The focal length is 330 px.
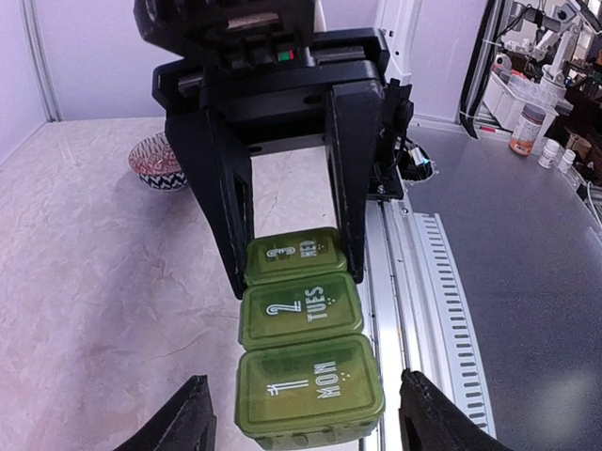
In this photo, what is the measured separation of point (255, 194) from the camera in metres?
0.454

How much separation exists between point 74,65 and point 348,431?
0.880m

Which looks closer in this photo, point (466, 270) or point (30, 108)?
point (466, 270)

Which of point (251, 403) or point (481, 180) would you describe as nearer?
point (251, 403)

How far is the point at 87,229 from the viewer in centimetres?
38.5

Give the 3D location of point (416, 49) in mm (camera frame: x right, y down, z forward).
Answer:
(232, -359, 584)

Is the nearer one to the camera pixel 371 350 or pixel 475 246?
pixel 371 350

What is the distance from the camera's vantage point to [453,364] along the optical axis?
285 millimetres

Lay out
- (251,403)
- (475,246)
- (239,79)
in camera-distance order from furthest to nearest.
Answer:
(475,246) > (239,79) > (251,403)

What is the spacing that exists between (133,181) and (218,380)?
33.8 cm

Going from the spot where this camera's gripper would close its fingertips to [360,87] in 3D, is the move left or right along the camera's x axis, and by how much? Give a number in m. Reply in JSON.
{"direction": "right", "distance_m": 0.020}

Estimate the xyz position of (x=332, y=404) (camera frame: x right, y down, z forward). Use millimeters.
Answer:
(8, 45, 76)

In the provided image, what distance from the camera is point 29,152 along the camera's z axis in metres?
0.525

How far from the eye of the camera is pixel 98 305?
0.307 m

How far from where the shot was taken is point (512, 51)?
2.864 feet

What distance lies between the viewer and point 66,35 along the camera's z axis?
1.784ft

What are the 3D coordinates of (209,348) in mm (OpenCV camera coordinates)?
(-87, 115, 291)

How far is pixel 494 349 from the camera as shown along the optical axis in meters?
0.295

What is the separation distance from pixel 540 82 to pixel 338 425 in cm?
138.9

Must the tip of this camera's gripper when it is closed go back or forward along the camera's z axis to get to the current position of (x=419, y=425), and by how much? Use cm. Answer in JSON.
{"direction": "back", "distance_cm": 1.9}

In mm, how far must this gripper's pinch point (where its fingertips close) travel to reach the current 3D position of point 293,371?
14

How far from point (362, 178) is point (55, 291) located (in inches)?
14.88

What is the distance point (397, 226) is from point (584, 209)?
44.2cm

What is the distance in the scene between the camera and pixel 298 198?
1.488ft

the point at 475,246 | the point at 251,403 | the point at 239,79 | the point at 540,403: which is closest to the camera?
the point at 251,403

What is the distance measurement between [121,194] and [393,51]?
16.74 inches

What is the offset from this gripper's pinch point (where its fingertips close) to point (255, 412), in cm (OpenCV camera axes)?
(-1.3, -0.3, -1.8)
